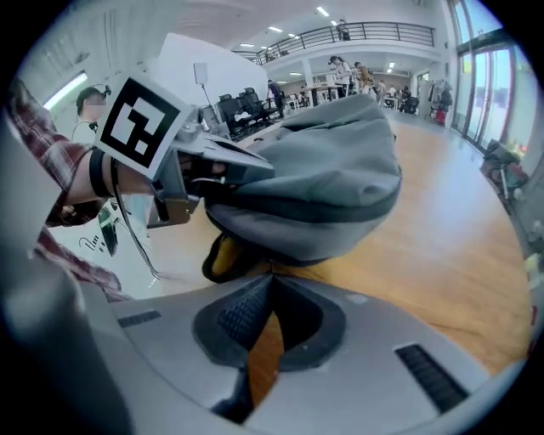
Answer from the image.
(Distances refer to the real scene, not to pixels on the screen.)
Tell me how far it is between pixel <269, 286> and pixel <207, 308>.
=> 5.3 cm
Please report the distance between the lens and pixel <177, 145>.
=> 8.3 cm
Which one's nearer, pixel <341, 301> or pixel <358, 287>?
=> Pixel <341, 301>
